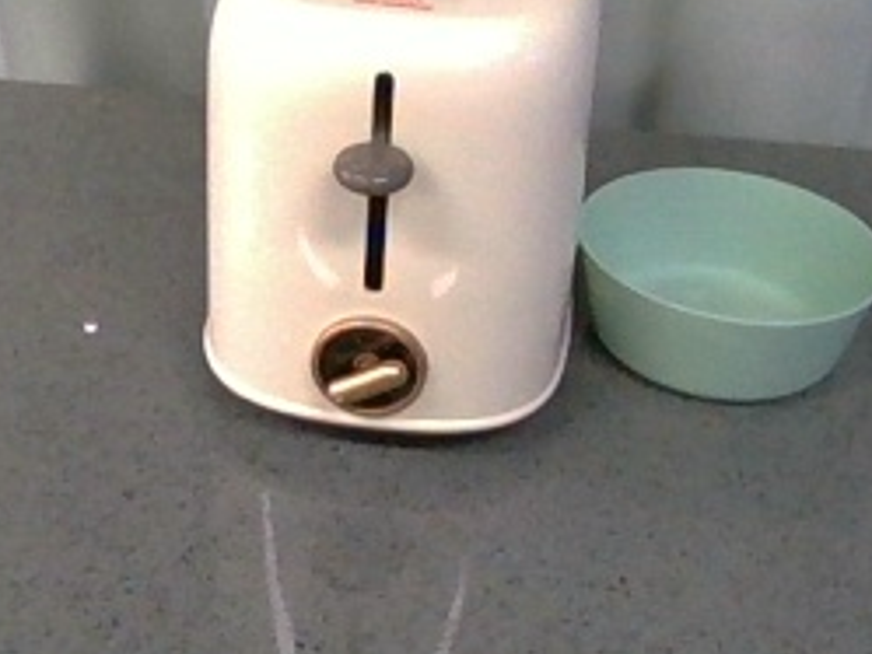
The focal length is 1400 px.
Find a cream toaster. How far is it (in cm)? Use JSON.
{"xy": [400, 113], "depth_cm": 42.7}
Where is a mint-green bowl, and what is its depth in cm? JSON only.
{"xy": [751, 327], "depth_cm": 49.4}
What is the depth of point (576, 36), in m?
0.437
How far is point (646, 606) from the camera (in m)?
0.438
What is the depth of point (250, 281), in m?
0.477
